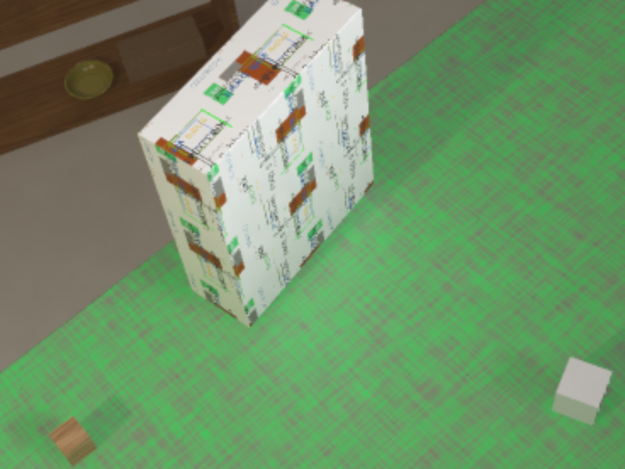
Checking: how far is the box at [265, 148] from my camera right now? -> ~83.4 cm
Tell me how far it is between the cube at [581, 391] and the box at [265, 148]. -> ~29.8 cm
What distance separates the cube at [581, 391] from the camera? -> ~87.3 cm
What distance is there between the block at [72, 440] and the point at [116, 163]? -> ~132.6 cm
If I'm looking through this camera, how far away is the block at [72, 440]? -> ~89.6 cm
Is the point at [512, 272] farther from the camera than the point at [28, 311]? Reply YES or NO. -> NO
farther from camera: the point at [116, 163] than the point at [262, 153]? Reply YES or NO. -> YES
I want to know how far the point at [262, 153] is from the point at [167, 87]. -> ~145.4 cm
